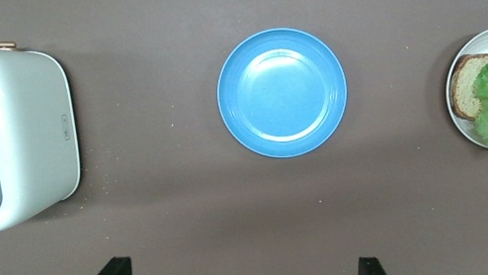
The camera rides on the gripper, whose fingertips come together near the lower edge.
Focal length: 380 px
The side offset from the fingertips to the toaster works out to 11.4 inches to the left.
